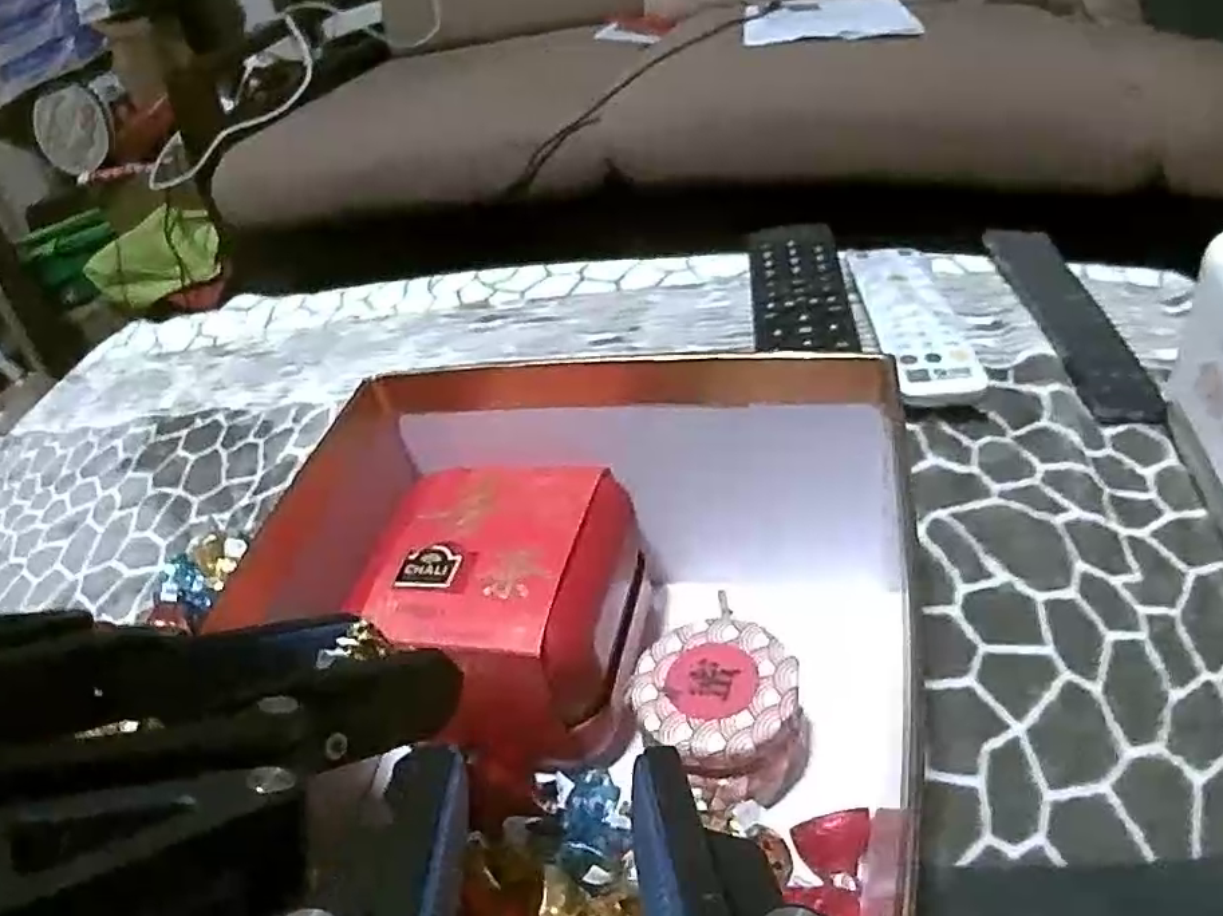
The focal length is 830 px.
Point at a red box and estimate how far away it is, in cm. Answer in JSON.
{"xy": [513, 569], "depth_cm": 22.2}
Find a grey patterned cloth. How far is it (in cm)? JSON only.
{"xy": [1108, 703], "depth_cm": 21.0}
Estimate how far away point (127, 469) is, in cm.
46.3
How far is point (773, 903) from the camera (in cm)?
8.3
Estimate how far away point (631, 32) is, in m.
1.05
